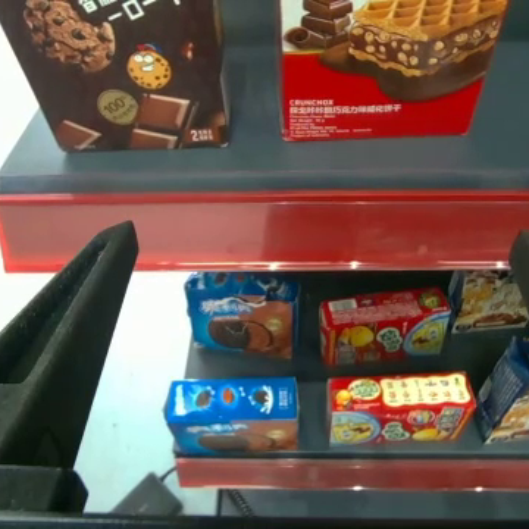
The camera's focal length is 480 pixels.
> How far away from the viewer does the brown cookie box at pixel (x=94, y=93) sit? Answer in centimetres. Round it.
22 centimetres
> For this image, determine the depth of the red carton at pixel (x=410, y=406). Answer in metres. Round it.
0.48 metres
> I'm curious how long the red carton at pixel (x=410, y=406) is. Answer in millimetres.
146 millimetres
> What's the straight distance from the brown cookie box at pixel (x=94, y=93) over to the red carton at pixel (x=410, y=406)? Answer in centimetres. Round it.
40 centimetres
